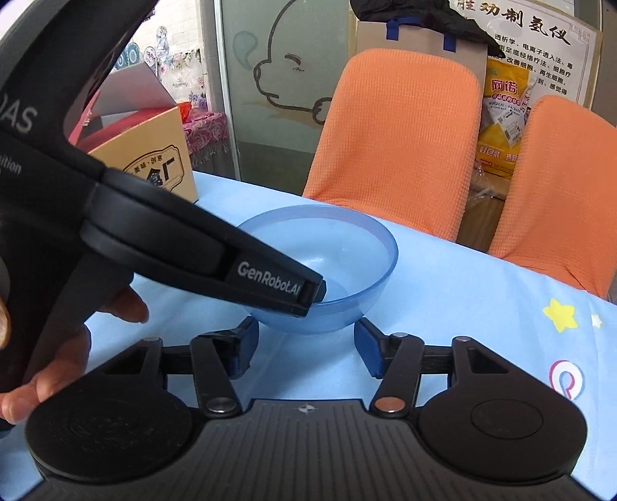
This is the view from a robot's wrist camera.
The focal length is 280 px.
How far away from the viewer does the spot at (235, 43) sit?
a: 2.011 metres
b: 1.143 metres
b

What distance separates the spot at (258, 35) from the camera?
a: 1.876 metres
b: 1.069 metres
b

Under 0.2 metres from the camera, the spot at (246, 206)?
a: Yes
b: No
b

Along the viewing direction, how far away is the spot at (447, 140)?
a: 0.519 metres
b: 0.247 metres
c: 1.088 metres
a

